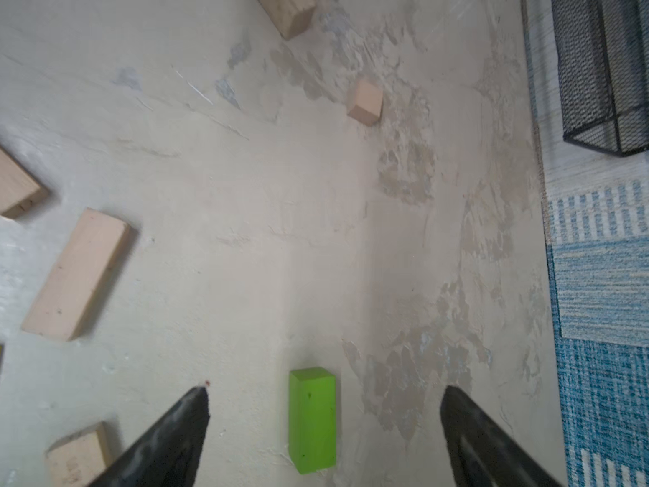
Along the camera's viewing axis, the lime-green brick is 0.213 metres out.
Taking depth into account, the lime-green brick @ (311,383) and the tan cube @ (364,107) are 0.241 metres apart.
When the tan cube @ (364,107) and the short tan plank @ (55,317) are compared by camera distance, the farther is the tan cube.
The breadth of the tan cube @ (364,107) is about 0.035 metres.
